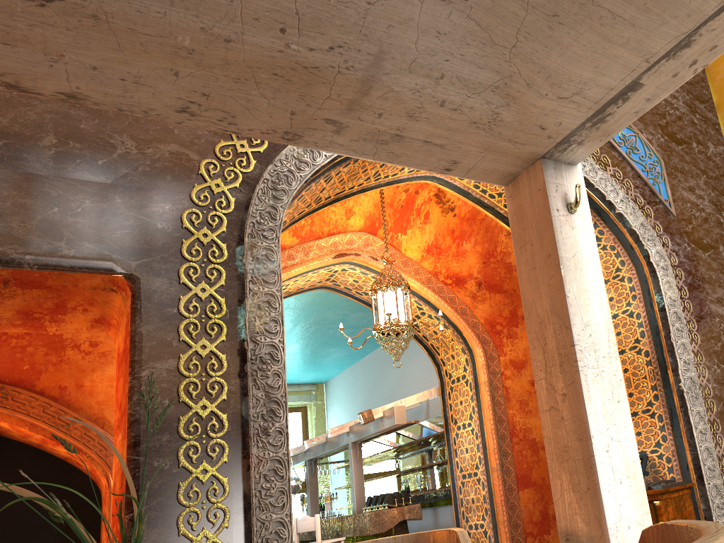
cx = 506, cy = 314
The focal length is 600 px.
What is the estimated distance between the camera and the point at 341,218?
7.56 metres

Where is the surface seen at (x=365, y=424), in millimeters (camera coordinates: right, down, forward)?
(-2135, 1675, 9177)

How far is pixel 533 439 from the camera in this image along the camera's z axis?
8.53 m

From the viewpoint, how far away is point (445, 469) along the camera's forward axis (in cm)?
1002

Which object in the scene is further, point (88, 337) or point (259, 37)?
point (88, 337)

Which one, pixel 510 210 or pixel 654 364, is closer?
pixel 510 210

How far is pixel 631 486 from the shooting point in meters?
2.06

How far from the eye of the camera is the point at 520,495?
26.6 ft

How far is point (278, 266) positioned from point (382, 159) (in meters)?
1.86

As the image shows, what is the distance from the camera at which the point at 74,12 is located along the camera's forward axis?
1.37 m

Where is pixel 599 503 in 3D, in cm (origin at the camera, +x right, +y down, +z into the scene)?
(31, 62, 198)

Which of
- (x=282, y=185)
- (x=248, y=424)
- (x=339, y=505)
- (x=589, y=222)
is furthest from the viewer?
(x=339, y=505)

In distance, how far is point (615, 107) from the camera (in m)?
2.07

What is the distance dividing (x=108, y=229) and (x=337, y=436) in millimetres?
7230

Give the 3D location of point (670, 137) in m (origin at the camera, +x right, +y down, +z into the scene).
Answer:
(1.86, -2.06, 6.99)

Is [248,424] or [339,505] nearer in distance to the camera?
[248,424]

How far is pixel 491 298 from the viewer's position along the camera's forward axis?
29.1 feet

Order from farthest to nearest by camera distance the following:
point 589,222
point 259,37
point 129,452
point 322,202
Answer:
point 322,202 → point 129,452 → point 589,222 → point 259,37

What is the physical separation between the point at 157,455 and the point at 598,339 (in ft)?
7.95

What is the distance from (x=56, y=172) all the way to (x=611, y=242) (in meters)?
4.54

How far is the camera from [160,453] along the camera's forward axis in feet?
10.3

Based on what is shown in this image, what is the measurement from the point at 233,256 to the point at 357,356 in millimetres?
9499

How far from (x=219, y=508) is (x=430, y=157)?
226 cm
